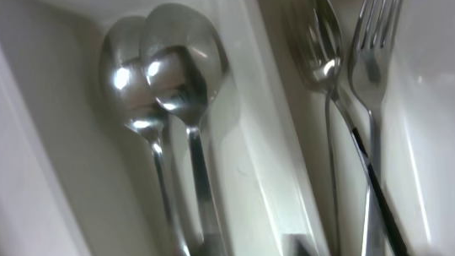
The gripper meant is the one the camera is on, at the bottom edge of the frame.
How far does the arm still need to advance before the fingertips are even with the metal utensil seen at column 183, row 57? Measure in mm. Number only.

80

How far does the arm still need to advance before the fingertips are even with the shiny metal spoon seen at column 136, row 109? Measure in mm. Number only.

68

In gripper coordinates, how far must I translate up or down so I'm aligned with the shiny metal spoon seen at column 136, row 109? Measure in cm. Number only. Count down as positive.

-2.8

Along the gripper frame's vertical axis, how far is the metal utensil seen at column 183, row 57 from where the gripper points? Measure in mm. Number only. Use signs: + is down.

-53

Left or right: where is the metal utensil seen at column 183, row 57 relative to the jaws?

left

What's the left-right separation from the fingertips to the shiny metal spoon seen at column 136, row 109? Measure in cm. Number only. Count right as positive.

-6.0

